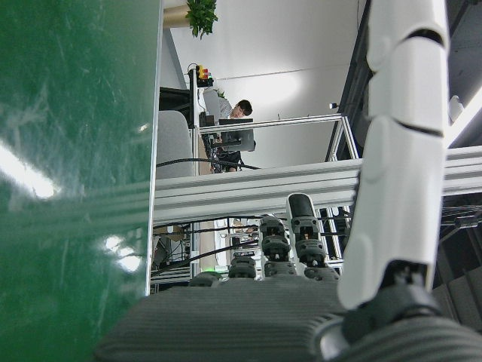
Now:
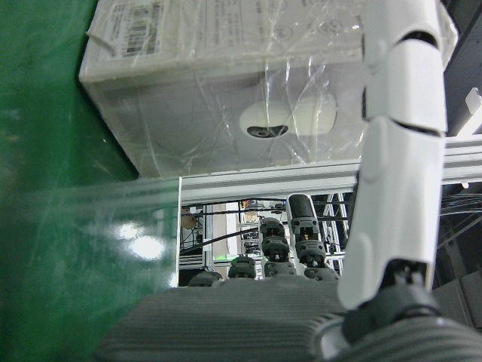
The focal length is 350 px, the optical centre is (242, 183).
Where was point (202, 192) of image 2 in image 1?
[179, 212]
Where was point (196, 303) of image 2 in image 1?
on the gripper
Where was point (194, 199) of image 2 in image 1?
[171, 219]
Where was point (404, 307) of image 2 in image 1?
on the gripper
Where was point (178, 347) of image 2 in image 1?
on the gripper
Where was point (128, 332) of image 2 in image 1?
on the gripper
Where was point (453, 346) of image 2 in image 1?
on the gripper
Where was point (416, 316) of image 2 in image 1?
on the gripper
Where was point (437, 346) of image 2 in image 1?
on the gripper
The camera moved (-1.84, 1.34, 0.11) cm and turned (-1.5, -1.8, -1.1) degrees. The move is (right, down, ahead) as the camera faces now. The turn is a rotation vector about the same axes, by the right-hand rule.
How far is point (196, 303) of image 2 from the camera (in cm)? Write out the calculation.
Match in image 1: it moves with the camera, so can't triangulate
Estimated depth ≈ 8.9 cm
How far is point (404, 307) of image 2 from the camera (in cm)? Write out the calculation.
Match in image 1: it moves with the camera, so can't triangulate
Estimated depth ≈ 6.4 cm
